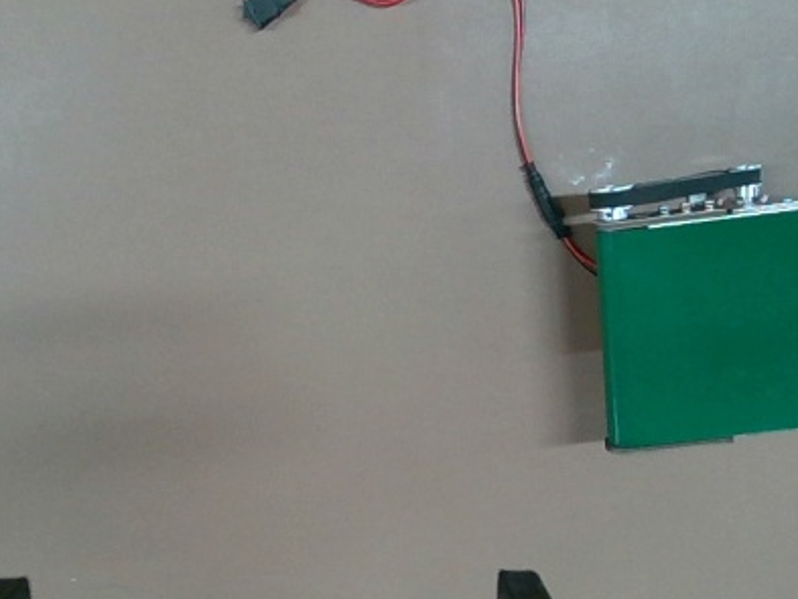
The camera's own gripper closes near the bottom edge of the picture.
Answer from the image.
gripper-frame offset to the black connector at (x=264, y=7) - left by 3 centimeters; up by 22 centimeters; forward by 39 centimeters
